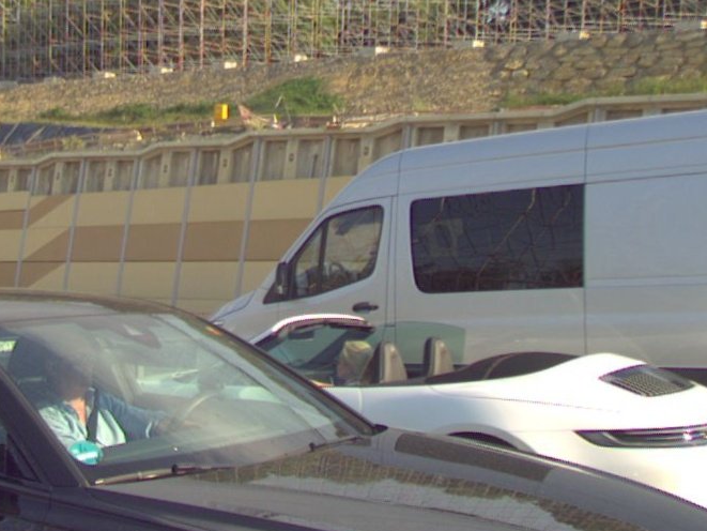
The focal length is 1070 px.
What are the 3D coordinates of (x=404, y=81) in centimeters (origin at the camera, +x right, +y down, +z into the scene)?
(330, -1284, 8030)

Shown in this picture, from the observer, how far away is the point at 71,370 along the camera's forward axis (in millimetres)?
4274

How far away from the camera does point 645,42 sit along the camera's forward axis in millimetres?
74645

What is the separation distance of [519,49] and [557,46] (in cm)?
250

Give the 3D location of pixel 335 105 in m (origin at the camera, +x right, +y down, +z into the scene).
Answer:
(-1.64, -11.42, 80.41)

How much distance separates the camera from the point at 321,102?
81406mm

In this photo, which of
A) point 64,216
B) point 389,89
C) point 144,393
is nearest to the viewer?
point 144,393

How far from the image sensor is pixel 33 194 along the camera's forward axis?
75.6 metres

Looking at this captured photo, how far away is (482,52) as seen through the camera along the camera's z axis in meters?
80.3

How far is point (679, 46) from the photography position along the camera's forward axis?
73.3 meters

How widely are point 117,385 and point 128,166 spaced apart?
70.0 meters

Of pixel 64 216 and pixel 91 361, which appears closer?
pixel 91 361

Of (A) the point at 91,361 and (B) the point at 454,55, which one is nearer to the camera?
(A) the point at 91,361

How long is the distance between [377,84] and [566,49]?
42.5 ft

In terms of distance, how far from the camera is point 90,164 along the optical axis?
7349 cm

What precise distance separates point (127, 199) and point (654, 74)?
33.8 meters

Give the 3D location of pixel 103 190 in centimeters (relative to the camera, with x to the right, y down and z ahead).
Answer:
(-1728, -511, 7247)

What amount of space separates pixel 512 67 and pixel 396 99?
7.89 metres

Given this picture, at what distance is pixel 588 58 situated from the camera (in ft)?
248

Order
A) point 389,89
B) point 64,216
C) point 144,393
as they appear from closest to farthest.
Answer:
1. point 144,393
2. point 64,216
3. point 389,89

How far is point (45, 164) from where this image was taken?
7499cm

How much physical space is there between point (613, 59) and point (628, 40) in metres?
1.57

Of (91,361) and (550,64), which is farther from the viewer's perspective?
(550,64)
